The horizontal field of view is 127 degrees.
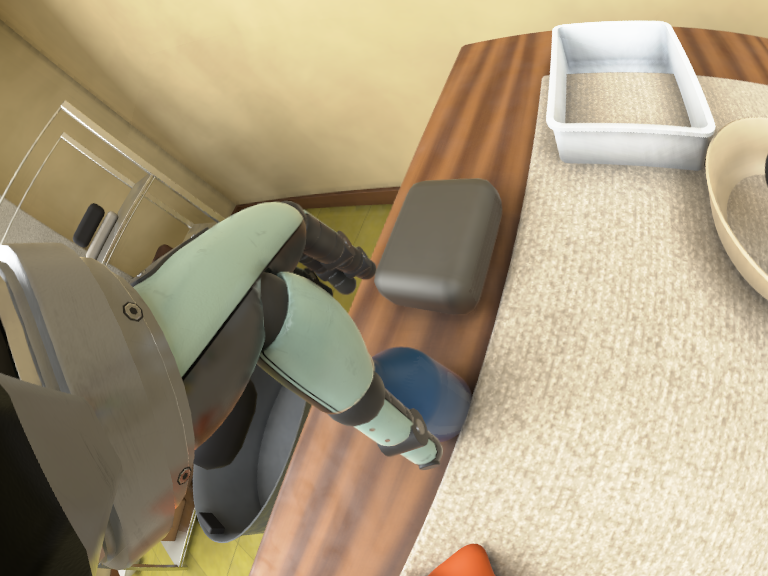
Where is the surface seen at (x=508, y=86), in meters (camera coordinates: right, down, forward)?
(0.161, -0.261, 0.376)

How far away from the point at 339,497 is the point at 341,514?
0.016 m

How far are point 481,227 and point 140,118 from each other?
209.6cm

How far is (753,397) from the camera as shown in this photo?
11.9 cm

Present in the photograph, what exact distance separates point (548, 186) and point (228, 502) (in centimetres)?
141.1

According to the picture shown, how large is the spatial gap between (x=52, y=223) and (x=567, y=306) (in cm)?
226.9

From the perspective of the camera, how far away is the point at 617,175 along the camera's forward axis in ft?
0.777

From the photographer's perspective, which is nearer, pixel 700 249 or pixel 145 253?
pixel 700 249

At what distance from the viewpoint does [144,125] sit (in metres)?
1.521

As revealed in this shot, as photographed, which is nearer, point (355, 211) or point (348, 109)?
point (348, 109)

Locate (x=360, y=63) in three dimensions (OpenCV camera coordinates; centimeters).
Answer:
(-6.7, -64.1, 84.3)

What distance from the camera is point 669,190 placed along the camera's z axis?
20.5 cm

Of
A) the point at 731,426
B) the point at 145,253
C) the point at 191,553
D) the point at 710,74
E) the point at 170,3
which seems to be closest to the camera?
the point at 731,426

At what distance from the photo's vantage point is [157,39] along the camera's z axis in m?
0.865

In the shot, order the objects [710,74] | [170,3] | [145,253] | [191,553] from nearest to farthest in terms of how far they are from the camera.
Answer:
[710,74]
[170,3]
[191,553]
[145,253]

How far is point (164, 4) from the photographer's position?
0.701 m

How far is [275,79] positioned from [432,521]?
4.093ft

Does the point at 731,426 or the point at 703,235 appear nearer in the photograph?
the point at 731,426

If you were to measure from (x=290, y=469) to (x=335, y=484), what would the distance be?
0.059 m

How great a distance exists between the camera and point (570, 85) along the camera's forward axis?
0.998ft

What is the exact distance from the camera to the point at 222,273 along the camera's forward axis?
73 millimetres

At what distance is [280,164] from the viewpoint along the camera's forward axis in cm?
154.2

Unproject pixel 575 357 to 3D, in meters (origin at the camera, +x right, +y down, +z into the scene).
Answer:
(0.128, 0.047, 0.204)
